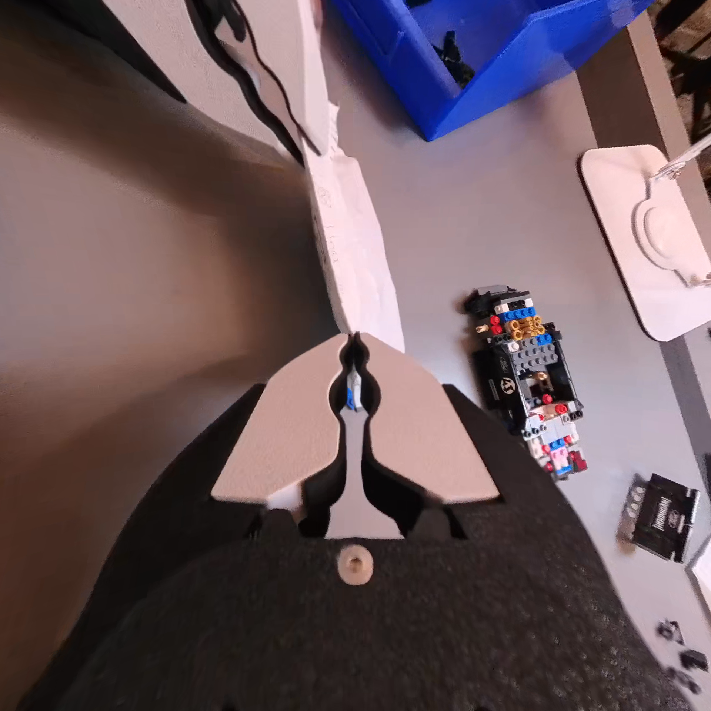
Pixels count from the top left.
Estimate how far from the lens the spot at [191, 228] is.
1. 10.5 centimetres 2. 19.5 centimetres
2
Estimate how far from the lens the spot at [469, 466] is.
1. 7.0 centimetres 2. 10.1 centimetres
1
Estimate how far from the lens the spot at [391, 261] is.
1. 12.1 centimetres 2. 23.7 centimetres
2
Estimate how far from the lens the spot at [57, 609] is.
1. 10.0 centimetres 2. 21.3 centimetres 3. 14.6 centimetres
3
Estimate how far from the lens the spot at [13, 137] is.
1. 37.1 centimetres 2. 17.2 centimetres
2
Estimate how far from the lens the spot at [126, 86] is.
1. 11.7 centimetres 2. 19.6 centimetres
2
